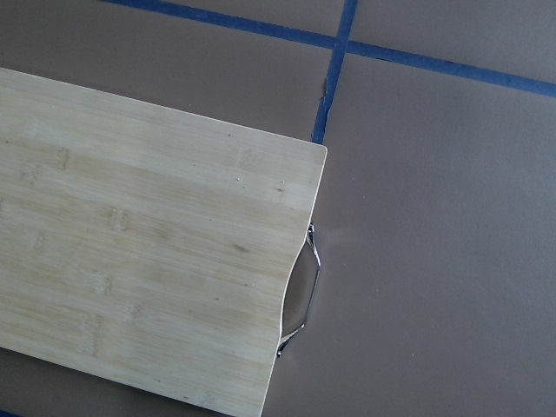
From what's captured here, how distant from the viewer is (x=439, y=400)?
348mm

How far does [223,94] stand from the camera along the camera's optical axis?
35.0cm

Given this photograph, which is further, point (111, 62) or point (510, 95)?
point (111, 62)

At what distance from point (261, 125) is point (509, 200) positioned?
0.717 ft

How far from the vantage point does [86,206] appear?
0.353m

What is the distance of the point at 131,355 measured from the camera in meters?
0.356

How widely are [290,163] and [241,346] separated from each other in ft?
0.536

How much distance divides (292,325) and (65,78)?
0.299 meters

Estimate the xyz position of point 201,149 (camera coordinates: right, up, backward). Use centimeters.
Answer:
(-6.6, 4.9, -34.5)

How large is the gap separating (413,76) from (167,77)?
0.212 metres

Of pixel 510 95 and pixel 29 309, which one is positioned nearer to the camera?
pixel 510 95

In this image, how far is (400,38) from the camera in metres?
0.338

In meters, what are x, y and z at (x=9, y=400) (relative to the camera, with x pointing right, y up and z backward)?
(-0.253, -0.181, -0.375)

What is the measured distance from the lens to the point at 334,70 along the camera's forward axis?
343 millimetres

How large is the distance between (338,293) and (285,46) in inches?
8.59

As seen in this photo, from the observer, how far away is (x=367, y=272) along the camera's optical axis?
0.348m

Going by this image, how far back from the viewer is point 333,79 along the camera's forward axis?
0.343 m

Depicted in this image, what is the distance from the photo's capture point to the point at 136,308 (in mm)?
353

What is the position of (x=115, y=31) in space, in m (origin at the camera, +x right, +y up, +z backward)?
(-0.145, 0.156, -0.356)

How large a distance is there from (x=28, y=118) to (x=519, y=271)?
17.56 inches
